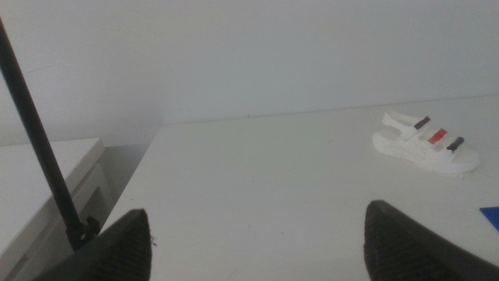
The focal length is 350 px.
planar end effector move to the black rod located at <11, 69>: left: 25.7 centimeters and up: 0.2 centimeters
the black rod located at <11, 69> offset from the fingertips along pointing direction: 28.2 centimeters
